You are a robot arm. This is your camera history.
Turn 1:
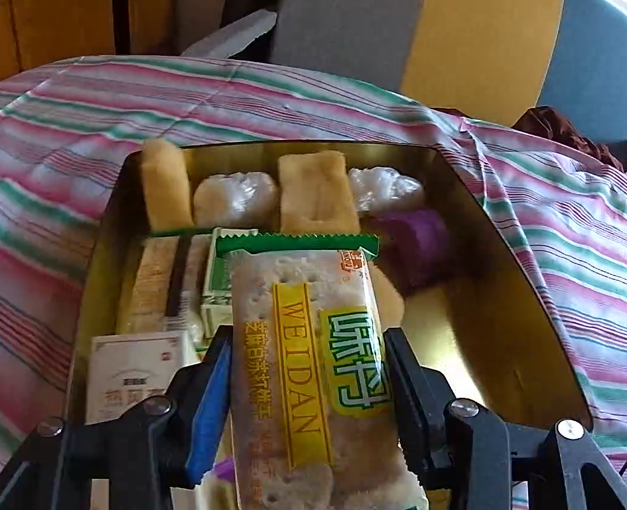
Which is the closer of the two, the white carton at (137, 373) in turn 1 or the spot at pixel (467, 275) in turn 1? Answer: The white carton at (137, 373) in turn 1
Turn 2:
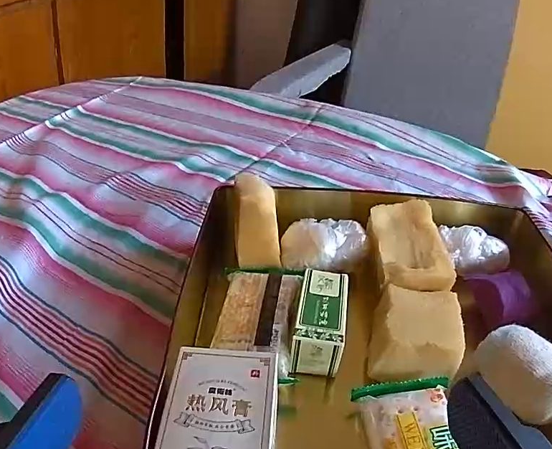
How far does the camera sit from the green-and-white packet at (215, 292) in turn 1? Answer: ~21cm
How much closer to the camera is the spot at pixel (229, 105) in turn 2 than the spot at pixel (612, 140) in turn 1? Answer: 19cm
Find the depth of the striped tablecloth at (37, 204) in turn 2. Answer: ~39cm
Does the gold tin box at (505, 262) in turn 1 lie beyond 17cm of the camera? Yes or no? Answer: Yes
